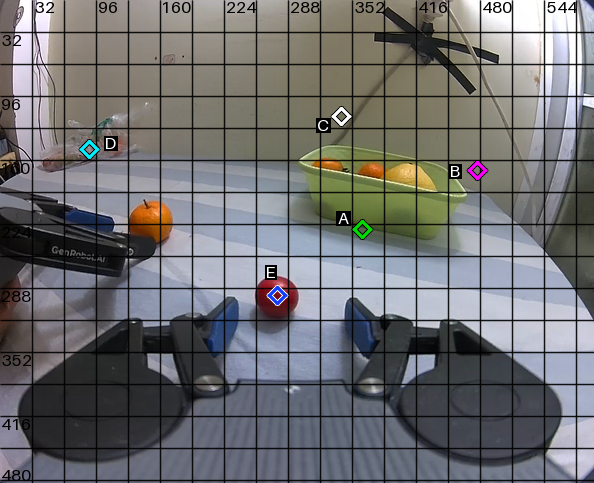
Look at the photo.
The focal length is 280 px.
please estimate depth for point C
18.0 inches
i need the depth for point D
19.3 inches
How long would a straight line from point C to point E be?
16.1 inches
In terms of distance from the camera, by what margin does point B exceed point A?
6.5 inches
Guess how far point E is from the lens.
5.9 inches
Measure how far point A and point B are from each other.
13.9 inches
